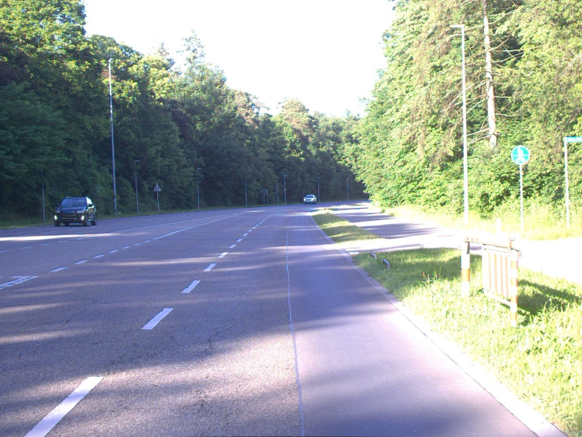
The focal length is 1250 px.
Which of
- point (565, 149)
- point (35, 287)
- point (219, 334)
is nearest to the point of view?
point (219, 334)

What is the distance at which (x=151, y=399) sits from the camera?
31.8 feet

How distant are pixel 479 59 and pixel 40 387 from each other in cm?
5524

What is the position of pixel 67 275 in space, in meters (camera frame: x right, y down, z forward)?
(-4.53, 1.14, 25.21)

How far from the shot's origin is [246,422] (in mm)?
8754

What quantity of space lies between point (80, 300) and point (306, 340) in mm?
6276

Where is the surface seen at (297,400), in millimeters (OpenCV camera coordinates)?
(47, 1407, 9728)

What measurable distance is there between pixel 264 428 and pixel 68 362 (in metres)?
3.85

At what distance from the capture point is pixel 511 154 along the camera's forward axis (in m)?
51.3

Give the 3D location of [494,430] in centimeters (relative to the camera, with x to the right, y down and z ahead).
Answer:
(139, 144, 856)

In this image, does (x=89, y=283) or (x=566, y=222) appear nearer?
(x=89, y=283)

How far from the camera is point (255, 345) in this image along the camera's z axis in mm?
13313

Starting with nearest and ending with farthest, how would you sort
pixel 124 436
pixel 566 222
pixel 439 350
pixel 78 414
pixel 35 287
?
pixel 124 436
pixel 78 414
pixel 439 350
pixel 35 287
pixel 566 222

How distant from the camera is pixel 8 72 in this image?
3080 inches

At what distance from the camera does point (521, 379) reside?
34.8ft

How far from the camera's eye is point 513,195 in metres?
50.9

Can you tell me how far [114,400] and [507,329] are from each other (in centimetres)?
583

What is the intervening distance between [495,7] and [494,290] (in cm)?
4589

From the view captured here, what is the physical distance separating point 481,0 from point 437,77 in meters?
12.9

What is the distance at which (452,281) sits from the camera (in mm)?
21649

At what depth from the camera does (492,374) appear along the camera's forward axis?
443 inches

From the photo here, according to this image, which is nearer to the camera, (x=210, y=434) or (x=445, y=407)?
(x=210, y=434)

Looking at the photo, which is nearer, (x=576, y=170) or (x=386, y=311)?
(x=386, y=311)
